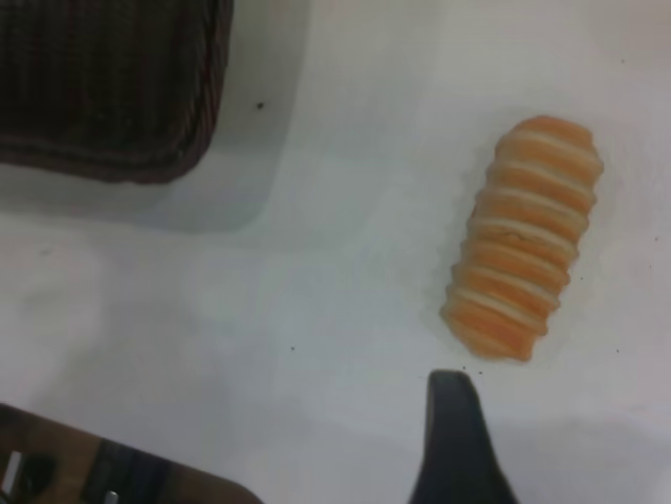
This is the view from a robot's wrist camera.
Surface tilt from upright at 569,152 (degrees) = 73
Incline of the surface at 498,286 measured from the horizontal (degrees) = 18
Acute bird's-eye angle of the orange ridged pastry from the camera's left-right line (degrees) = 71
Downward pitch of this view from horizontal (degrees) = 71
